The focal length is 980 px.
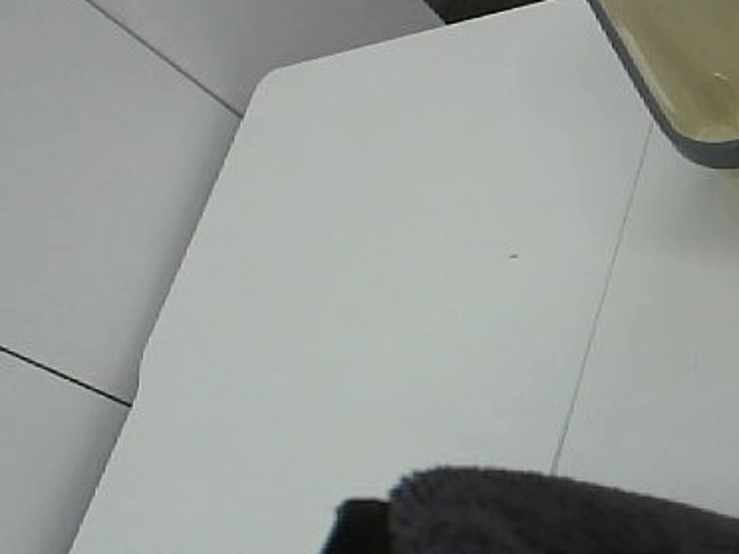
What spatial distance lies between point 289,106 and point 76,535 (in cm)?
56.9

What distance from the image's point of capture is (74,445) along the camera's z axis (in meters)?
1.141

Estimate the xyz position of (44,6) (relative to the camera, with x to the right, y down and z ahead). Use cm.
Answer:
(-37.3, -31.0, 115.8)

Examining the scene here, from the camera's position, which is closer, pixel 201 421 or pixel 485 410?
pixel 485 410

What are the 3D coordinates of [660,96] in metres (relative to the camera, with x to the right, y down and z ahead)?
(0.158, -0.098, 0.534)

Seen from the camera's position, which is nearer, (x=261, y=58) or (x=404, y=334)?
(x=404, y=334)

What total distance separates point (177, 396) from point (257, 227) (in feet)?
0.701

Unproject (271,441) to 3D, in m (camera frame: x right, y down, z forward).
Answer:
(-0.095, 0.159, 0.942)

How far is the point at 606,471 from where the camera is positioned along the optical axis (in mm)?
671

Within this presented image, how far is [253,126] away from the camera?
1.264 meters

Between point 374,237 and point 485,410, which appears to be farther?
point 374,237

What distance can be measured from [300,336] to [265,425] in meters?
0.097

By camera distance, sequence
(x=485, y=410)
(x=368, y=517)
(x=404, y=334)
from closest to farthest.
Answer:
1. (x=368, y=517)
2. (x=485, y=410)
3. (x=404, y=334)

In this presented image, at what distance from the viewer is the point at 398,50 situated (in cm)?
110.7

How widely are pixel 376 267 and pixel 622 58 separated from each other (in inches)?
17.28

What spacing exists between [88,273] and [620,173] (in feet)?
2.171

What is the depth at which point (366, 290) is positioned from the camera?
0.947 metres

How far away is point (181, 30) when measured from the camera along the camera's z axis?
129.7cm

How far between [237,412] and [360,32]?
772mm

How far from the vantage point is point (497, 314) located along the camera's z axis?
812 millimetres

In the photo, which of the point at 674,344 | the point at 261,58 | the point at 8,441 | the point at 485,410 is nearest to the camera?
the point at 674,344

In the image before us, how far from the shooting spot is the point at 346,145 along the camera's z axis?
109.1 cm

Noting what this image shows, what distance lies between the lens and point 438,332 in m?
0.852
